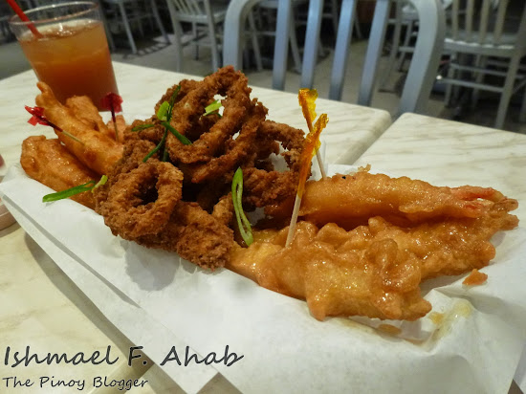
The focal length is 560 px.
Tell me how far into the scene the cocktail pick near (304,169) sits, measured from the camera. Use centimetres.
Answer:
23.2
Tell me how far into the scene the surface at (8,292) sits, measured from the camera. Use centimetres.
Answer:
27.6
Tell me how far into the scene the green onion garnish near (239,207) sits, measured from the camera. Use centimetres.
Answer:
25.2
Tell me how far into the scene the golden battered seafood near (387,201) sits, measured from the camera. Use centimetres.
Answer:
24.4
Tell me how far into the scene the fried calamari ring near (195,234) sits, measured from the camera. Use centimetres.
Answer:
23.8
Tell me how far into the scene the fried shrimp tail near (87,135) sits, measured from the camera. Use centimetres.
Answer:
31.2
